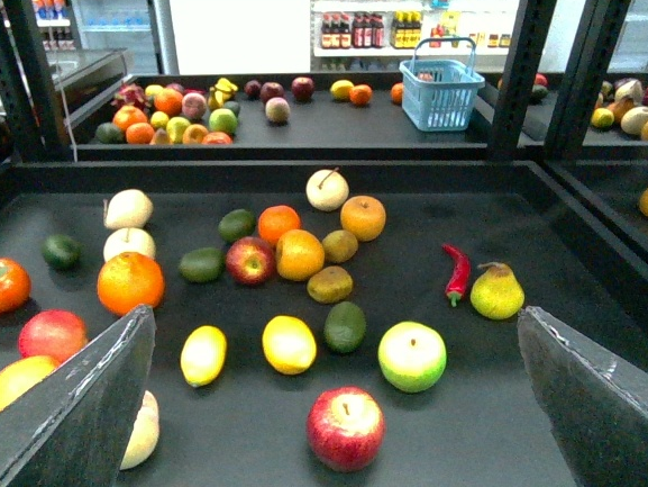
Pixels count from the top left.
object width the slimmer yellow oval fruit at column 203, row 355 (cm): 5.8
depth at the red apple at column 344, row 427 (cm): 45.1
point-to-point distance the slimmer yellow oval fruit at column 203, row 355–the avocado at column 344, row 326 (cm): 18.8
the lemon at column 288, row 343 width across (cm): 7.0
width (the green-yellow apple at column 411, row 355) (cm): 8.3
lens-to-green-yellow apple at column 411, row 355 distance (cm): 54.3
